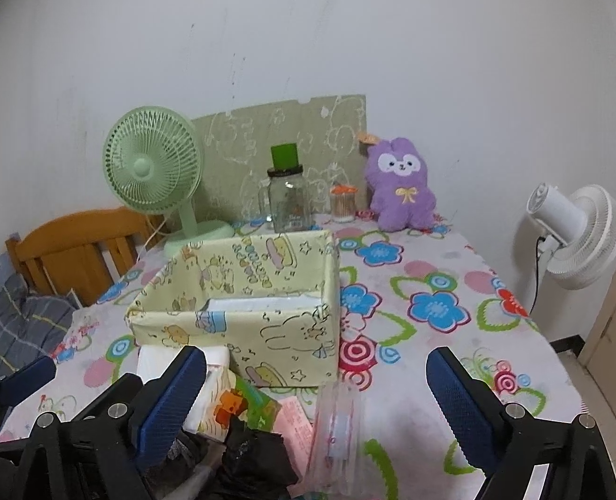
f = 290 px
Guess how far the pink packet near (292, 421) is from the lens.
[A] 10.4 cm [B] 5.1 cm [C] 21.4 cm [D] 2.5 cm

C

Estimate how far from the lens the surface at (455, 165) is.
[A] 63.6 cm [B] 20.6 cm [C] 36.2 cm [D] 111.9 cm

A

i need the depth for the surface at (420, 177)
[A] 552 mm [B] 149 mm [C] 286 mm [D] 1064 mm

A

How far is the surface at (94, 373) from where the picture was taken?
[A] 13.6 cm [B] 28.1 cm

B

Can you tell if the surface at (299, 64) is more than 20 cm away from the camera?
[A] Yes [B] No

A

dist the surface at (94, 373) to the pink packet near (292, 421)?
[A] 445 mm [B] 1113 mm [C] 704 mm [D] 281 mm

D

